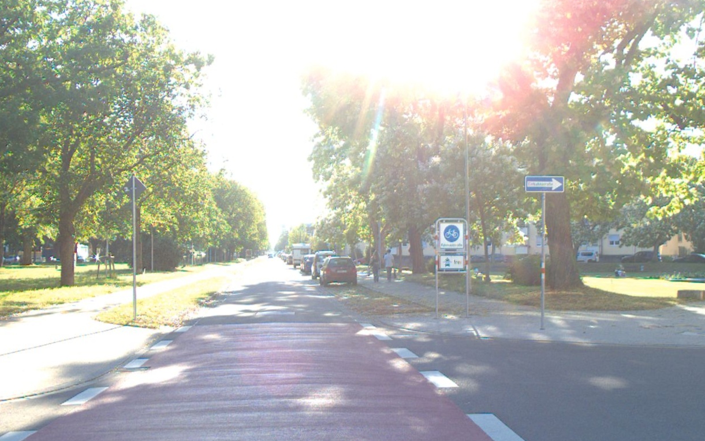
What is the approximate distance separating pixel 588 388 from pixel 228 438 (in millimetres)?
4414

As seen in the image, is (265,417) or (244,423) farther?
(265,417)

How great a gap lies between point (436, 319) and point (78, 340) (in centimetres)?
815

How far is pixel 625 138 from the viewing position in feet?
84.4

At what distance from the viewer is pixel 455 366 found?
12222 millimetres

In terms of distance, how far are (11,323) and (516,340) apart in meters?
10.3

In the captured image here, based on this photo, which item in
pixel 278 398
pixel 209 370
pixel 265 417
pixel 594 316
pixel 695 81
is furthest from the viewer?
pixel 695 81

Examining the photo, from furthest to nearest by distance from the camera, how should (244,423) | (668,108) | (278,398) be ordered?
1. (668,108)
2. (278,398)
3. (244,423)

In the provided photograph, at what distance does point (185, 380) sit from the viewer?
11.6 meters

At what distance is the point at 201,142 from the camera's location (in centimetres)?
3905

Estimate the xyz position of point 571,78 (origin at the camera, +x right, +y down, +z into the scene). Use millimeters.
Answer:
(6468, -3968, 27870)

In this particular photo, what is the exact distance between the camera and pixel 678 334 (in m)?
17.0

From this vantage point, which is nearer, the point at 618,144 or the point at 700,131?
the point at 618,144

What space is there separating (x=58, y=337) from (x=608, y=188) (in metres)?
17.8

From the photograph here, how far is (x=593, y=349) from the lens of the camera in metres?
14.6

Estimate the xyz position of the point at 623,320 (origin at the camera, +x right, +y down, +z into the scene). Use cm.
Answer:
(573, 203, 1994)

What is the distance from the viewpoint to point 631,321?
19.6 meters

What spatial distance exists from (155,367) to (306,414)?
5.09m

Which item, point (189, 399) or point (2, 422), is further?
point (189, 399)

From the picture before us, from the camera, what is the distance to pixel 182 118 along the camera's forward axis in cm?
3433

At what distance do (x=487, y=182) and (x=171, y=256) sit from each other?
38.2 meters

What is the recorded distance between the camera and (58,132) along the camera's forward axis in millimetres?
32809

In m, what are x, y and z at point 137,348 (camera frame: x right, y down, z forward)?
(-3.75, 2.12, 16.14)
